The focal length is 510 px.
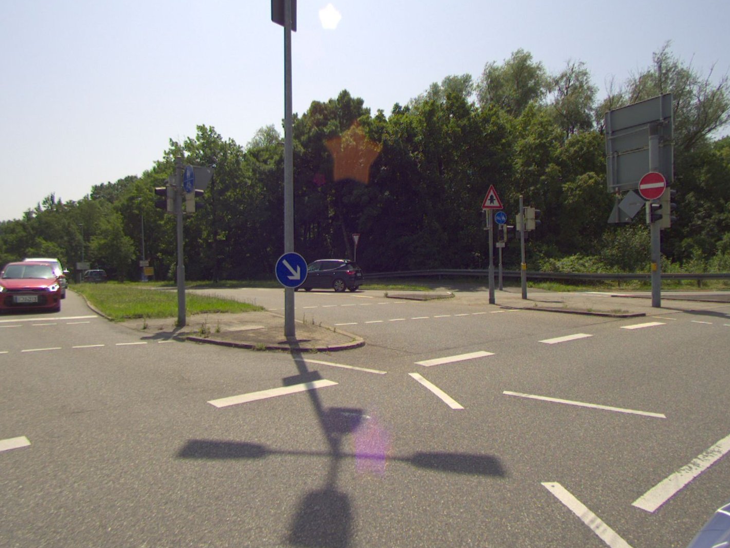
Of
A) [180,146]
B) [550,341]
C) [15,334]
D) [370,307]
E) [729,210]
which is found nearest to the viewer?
[550,341]

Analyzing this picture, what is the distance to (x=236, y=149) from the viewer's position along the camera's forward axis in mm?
34035

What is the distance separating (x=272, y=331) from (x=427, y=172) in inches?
949

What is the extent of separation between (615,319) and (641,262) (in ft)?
78.5

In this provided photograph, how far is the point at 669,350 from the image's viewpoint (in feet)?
27.3

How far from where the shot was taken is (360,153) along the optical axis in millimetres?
33928

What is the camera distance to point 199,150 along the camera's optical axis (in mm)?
36343

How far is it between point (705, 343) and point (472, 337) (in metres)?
3.73

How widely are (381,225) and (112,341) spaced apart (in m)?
28.0

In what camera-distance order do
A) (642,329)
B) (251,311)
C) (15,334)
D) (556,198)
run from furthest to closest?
(556,198) > (251,311) > (642,329) > (15,334)

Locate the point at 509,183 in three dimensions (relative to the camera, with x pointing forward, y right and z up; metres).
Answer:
(31.72, 8.67, 5.30)

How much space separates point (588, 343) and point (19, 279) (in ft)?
47.1

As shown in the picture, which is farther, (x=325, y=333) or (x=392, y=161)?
(x=392, y=161)

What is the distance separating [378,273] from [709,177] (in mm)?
26364

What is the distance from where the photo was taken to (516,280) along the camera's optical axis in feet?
92.3

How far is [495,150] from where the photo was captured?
105ft

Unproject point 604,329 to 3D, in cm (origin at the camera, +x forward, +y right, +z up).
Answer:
(1022, 455, -102)

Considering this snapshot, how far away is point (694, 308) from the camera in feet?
46.9

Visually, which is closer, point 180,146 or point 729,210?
point 180,146

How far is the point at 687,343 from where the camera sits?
894 centimetres

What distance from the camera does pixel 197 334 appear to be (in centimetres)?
901

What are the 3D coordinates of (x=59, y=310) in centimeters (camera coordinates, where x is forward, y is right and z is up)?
(1449, -903, -104)
